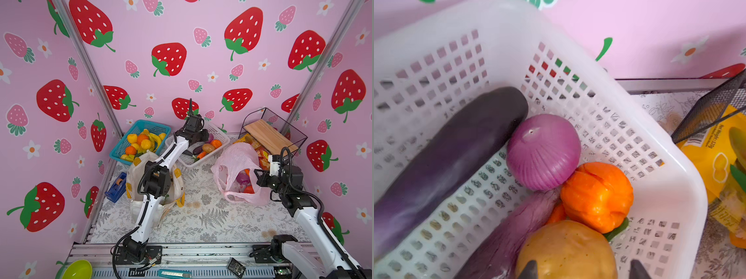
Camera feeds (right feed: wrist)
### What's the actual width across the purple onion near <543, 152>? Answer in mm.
70mm

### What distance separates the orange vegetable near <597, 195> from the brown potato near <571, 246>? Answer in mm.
45mm

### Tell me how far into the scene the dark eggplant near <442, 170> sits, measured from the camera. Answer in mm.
174mm

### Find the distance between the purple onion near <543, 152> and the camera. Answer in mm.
195mm

